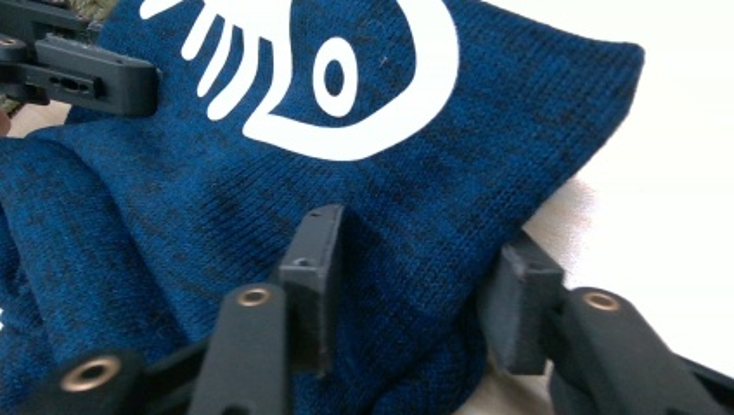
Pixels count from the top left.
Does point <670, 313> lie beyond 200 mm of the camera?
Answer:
no
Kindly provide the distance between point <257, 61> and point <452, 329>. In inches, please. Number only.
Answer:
4.5
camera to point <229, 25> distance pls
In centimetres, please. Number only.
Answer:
14.7
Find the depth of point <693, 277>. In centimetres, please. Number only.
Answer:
9.6
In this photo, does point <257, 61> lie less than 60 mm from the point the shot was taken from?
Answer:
no
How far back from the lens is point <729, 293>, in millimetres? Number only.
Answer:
93
